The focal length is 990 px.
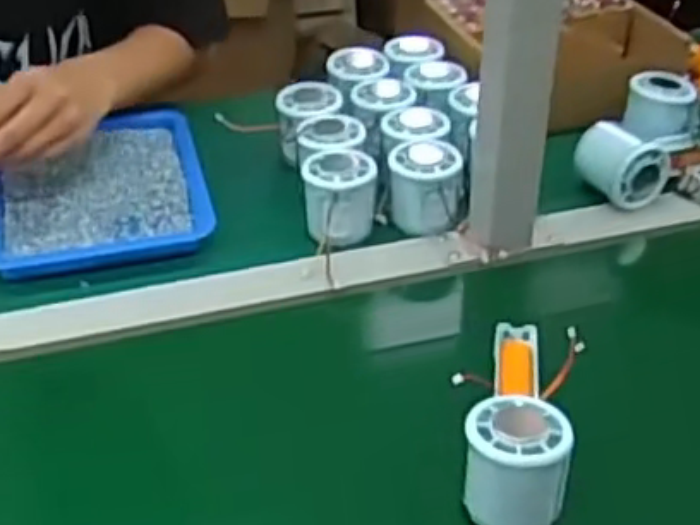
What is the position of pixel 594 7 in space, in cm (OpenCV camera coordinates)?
(24.5, -25.5, 99.7)

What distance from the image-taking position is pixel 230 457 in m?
1.05

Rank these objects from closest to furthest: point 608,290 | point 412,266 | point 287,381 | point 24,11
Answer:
point 412,266 < point 608,290 < point 24,11 < point 287,381

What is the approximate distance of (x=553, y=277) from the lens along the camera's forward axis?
34.58 inches

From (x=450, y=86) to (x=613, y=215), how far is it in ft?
0.61

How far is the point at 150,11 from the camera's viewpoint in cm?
97.2

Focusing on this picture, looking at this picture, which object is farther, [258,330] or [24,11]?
[258,330]

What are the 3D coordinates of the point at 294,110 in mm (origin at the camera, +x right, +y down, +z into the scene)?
(-48, -130, 849)

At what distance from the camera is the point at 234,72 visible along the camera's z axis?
7.928 ft

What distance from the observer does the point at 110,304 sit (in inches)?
28.60

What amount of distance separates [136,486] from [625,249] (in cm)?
57.5

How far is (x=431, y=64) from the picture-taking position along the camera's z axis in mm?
949

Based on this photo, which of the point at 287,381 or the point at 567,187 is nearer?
the point at 567,187

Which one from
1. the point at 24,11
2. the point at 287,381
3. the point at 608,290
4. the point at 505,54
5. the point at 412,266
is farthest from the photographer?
the point at 287,381

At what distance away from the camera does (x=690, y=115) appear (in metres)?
0.87

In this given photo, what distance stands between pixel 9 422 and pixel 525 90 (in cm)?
67.5

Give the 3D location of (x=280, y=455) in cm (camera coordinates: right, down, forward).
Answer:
(-7.3, 20.4, 104.4)

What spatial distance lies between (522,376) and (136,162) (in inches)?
16.08

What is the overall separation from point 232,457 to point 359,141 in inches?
16.29

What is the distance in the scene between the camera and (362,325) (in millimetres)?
1005

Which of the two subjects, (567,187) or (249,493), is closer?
(567,187)

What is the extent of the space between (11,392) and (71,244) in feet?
1.14

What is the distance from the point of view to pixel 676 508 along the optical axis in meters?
0.82
